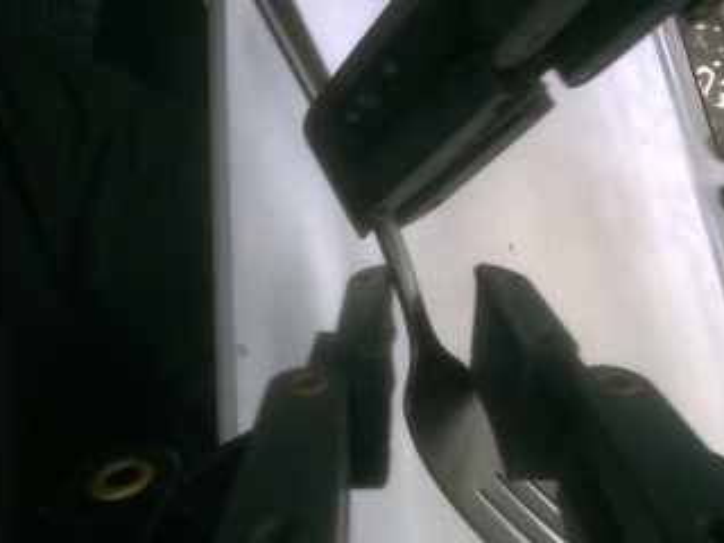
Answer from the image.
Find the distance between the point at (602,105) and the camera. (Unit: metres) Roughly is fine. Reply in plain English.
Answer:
Measured from the camera, the point at (602,105) is 0.24m away.
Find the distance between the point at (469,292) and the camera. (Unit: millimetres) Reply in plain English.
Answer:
The point at (469,292) lies at roughly 171mm from the camera.
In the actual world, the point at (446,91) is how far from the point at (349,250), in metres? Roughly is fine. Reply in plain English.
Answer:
From the point at (446,91) to the point at (349,250) it is 0.09m.
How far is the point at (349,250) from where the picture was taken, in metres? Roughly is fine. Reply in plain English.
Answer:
In camera coordinates, the point at (349,250) has a depth of 0.16m.
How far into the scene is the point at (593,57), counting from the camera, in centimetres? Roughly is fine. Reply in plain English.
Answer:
The depth of the point at (593,57) is 8cm.
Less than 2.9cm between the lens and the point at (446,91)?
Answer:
nope
